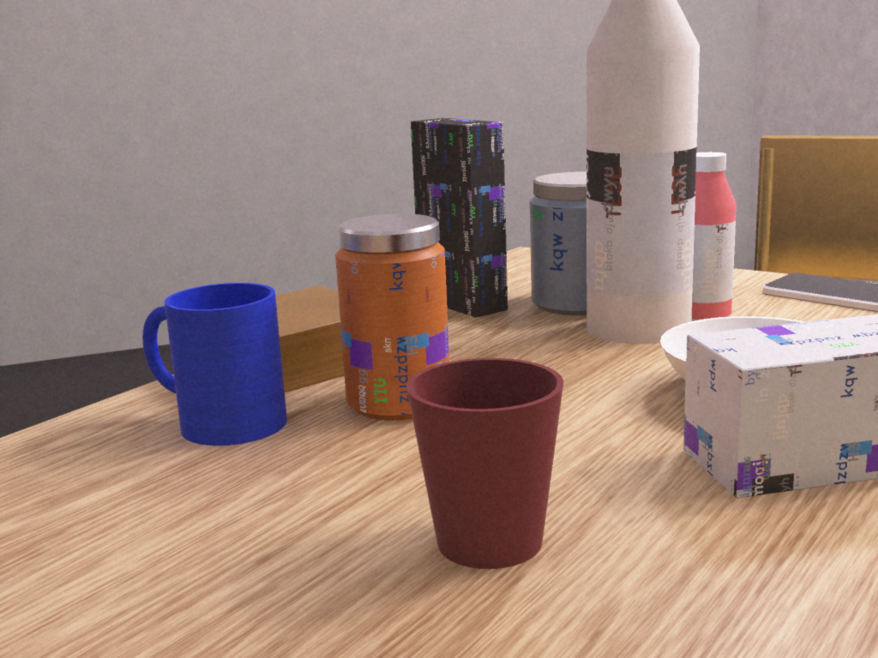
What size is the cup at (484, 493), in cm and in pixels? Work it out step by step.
Physical size: about 10.7 cm
Opposite edges: (484, 358), (484, 568)
Size in pixels = 568 - 358 = 210 px
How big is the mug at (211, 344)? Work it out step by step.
Physical size: about 11.4 cm
Opposite edges: (206, 285), (220, 445)
Size in pixels = sqrt((220 - 206)^2 + (445 - 285)^2) = 161 px
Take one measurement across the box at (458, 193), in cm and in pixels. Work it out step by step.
Physical size: about 17.7 cm
Opposite edges: (457, 119), (461, 313)
Size in pixels = sqrt((461 - 457)^2 + (313 - 119)^2) = 194 px
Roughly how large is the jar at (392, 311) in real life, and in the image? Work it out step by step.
Physical size: about 14.0 cm
Opposite edges: (388, 214), (397, 419)
Size in pixels = sqrt((397 - 388)^2 + (419 - 214)^2) = 205 px
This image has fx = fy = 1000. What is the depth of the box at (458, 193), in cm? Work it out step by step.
Distance from the camera = focal length * physical size / size in pixels = 1000 * 17.7 / 194 = 91.2 cm
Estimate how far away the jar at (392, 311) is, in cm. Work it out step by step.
Distance from the camera = focal length * physical size / size in pixels = 1000 * 14.0 / 205 = 68.3 cm
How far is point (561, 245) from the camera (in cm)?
88.3
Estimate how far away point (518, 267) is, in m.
1.093
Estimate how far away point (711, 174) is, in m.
0.849
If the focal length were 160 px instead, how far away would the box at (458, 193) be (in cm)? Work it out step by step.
Distance from the camera = focal length * physical size / size in pixels = 160 * 17.7 / 194 = 14.6 cm
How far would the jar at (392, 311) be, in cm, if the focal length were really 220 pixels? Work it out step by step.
Distance from the camera = focal length * physical size / size in pixels = 220 * 14.0 / 205 = 15.0 cm
